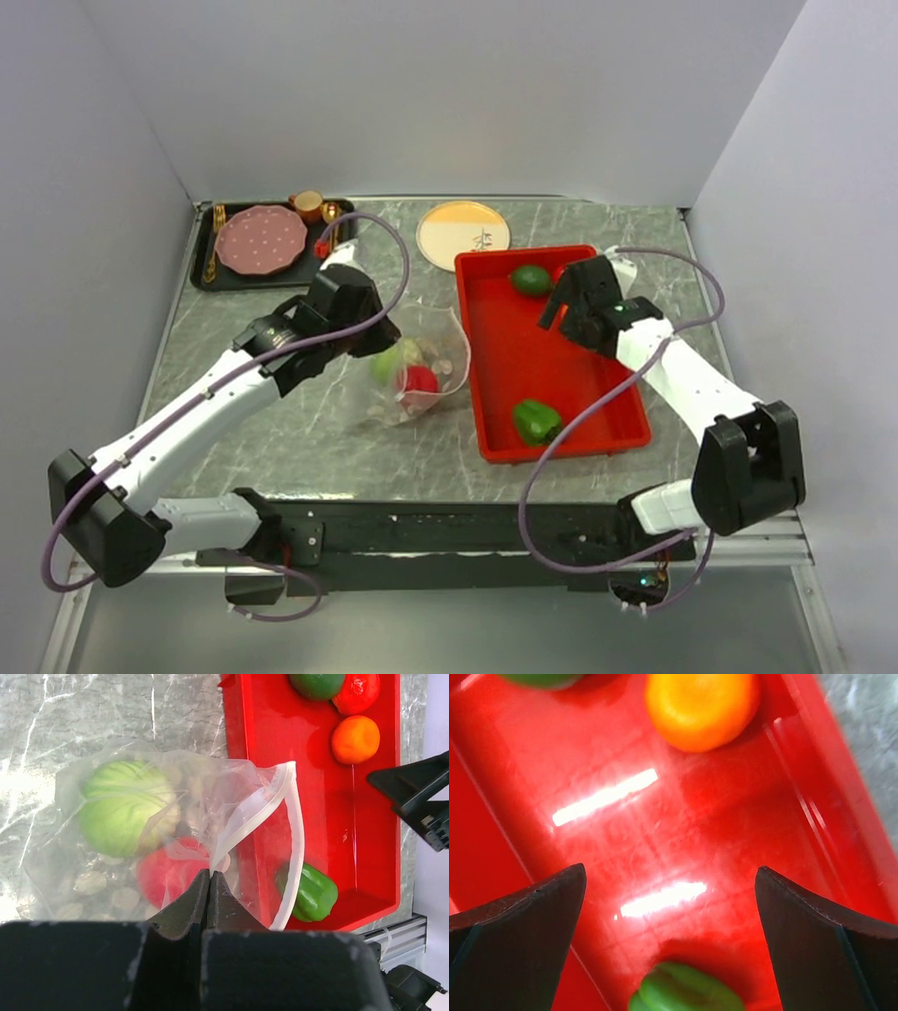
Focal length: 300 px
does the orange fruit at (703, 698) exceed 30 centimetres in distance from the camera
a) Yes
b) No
b)
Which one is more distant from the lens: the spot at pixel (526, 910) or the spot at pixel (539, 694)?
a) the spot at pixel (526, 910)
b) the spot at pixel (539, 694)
b)
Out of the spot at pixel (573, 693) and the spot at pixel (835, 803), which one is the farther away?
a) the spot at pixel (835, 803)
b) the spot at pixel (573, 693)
b)
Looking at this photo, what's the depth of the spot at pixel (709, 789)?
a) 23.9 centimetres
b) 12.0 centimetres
a)
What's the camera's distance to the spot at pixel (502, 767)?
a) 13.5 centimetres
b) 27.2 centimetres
b)
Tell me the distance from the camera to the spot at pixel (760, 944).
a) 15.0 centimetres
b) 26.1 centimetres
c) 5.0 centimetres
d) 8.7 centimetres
b)
